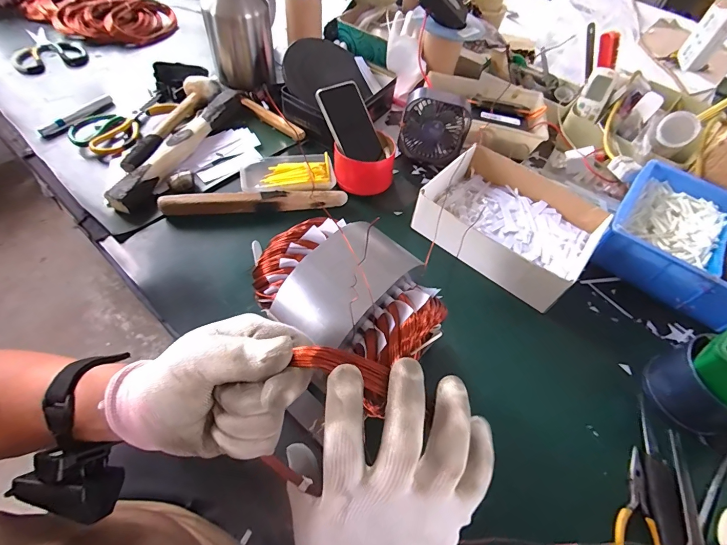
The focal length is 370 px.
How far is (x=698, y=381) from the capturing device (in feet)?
1.352

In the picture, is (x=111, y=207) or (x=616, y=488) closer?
(x=616, y=488)

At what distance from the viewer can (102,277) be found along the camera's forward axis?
1.369 m

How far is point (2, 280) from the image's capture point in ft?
4.381

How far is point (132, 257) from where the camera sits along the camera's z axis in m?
0.525

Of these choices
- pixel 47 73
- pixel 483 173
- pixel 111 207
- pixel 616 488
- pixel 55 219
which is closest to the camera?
pixel 616 488

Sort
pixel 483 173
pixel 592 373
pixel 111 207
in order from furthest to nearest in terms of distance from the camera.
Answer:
pixel 483 173 → pixel 111 207 → pixel 592 373

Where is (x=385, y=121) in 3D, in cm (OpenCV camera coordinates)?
(4.5, -31.8, 77.9)

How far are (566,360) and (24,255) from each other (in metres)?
1.804

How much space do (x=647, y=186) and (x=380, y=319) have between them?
0.578m

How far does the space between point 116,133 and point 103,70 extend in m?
0.274

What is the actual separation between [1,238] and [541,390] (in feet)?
6.374

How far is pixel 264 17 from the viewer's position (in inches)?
27.46

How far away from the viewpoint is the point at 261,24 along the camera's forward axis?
2.299 ft

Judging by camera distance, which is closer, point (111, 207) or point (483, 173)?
point (111, 207)

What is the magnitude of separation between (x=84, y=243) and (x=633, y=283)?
1735 millimetres

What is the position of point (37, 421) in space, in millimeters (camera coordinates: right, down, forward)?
(-265, 121, 301)

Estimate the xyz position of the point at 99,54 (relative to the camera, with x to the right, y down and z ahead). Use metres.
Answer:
(-0.595, -0.493, 0.835)

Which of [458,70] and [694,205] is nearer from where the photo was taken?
[694,205]

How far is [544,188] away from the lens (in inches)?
23.24

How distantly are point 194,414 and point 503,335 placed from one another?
0.420 meters

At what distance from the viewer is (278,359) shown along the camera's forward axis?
8.17 inches

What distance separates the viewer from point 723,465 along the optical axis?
0.428 meters
